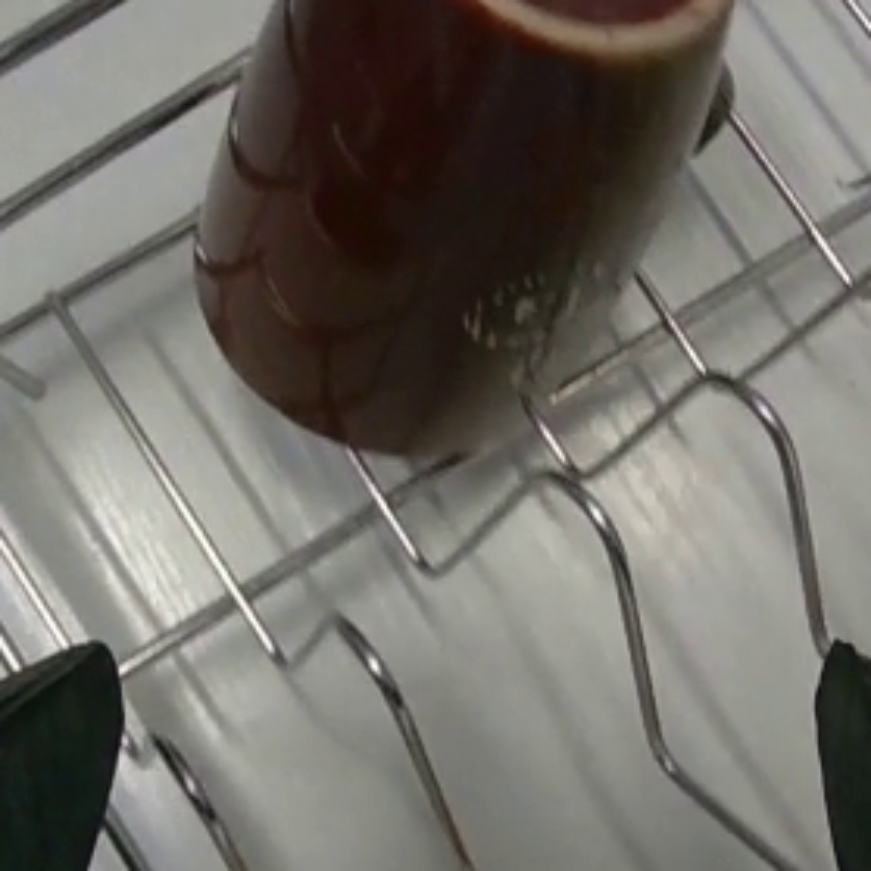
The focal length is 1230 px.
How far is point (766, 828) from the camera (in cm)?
23.6
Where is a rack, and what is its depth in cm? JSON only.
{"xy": [797, 276], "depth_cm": 24.4}
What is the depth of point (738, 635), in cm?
23.8
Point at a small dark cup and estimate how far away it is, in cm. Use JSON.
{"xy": [476, 88], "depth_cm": 13.4}
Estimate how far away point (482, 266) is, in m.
0.156
